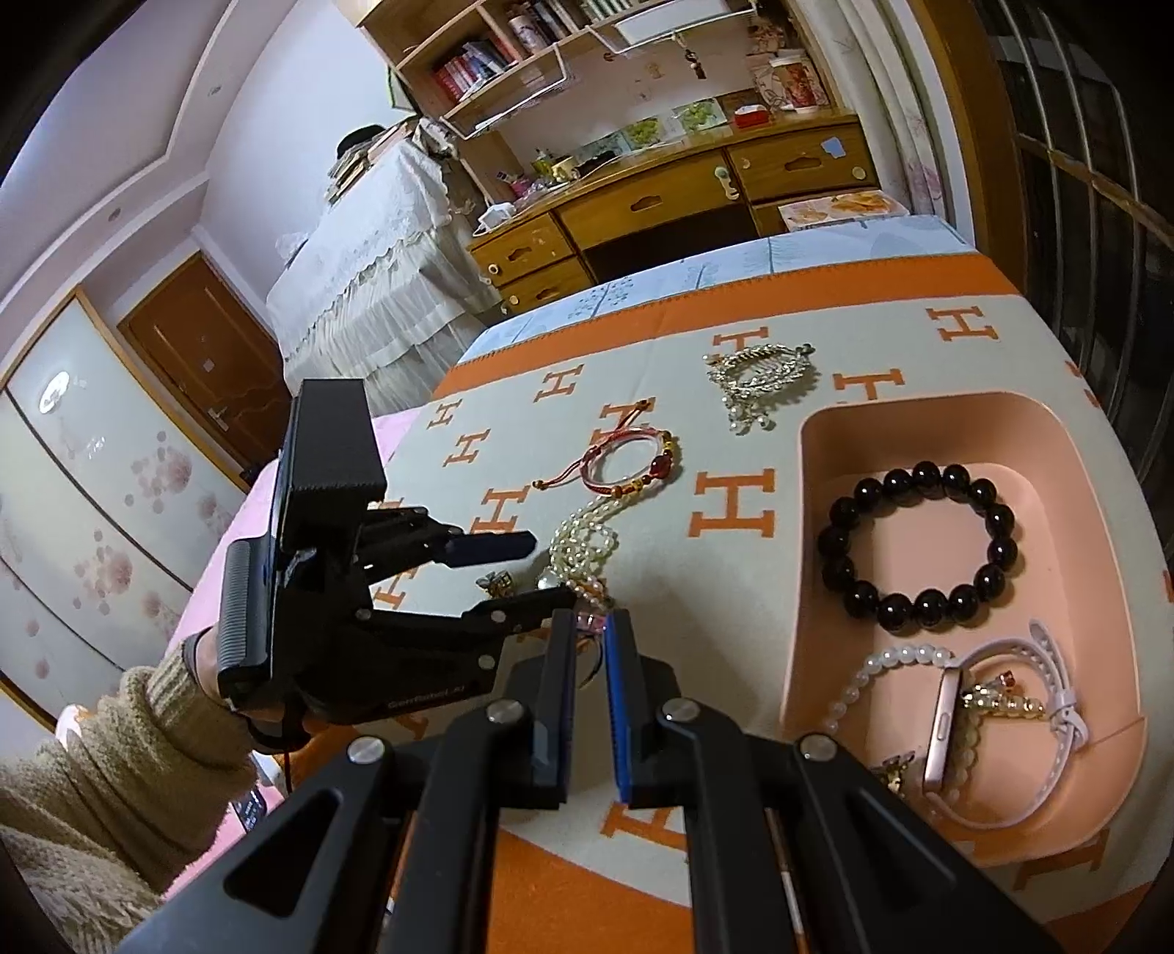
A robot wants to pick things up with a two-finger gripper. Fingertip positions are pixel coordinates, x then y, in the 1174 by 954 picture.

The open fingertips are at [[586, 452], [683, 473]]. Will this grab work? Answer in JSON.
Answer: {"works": true}

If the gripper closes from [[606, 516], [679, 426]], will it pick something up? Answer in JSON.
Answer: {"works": true}

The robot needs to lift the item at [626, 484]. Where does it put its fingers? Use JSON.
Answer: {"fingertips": [[583, 516], [670, 417]]}

